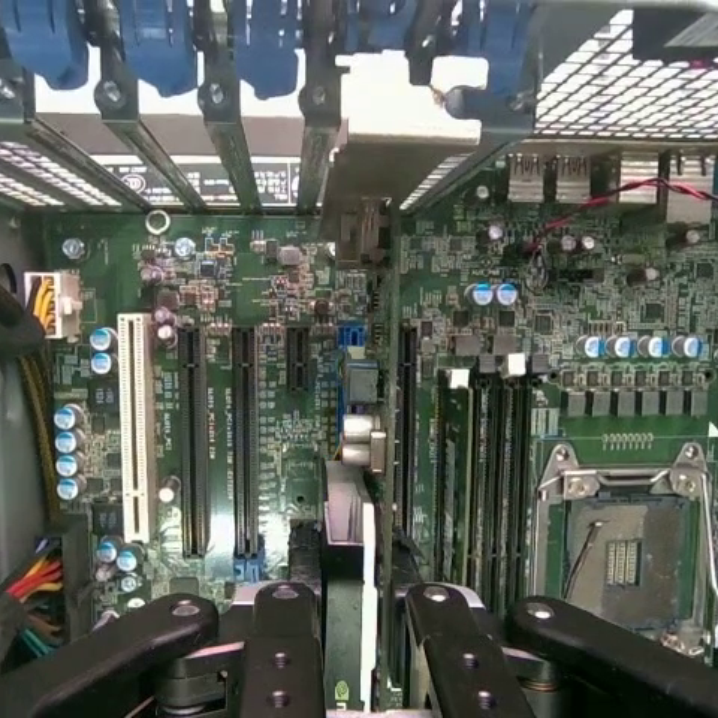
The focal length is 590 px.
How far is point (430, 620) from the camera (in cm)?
9.7
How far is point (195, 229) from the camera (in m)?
0.227
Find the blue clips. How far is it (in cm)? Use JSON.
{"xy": [160, 39], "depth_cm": 10.2}
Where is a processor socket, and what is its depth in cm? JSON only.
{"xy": [621, 554], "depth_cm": 24.6}
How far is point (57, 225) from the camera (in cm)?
22.4
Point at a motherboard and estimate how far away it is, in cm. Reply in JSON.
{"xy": [293, 299], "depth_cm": 23.1}
